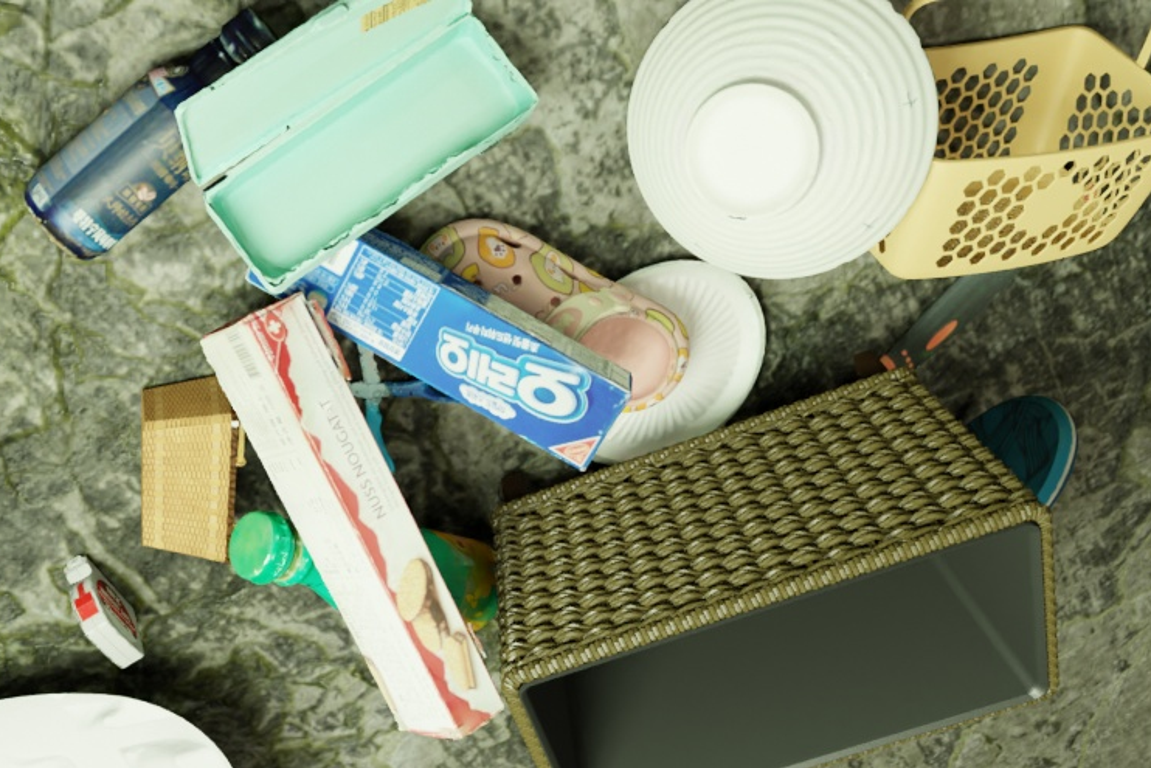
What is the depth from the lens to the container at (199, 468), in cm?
89.1
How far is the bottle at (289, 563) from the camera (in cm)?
93.5
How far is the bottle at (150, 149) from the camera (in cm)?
76.4
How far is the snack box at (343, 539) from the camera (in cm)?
83.4
